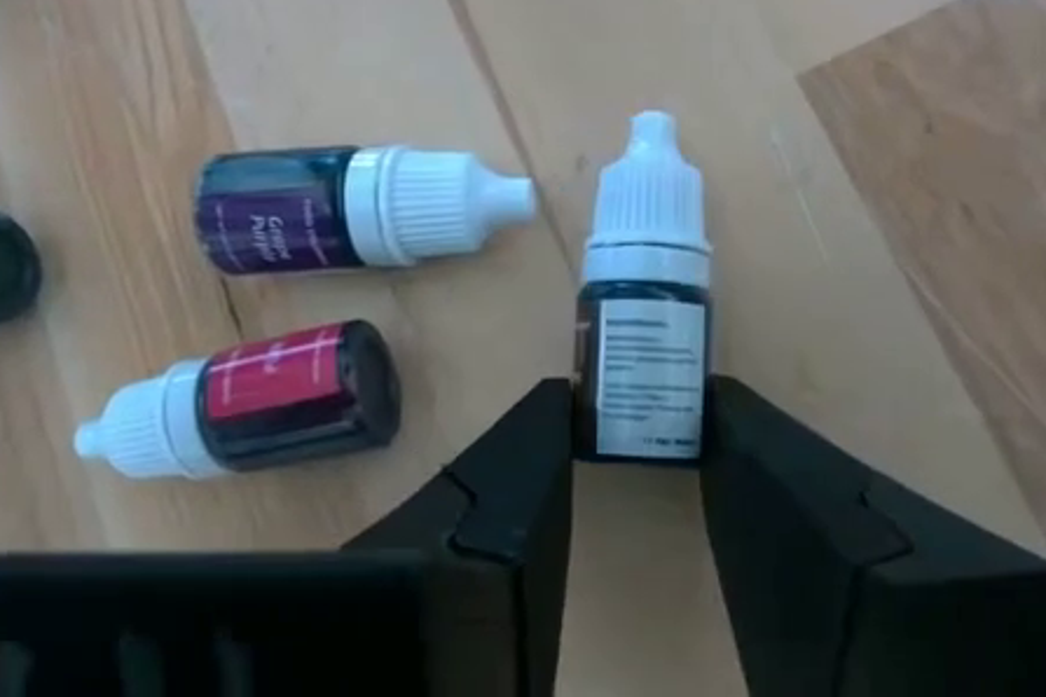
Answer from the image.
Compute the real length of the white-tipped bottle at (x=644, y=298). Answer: 5 centimeters.
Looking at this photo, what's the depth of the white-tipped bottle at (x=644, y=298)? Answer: 10 centimeters.
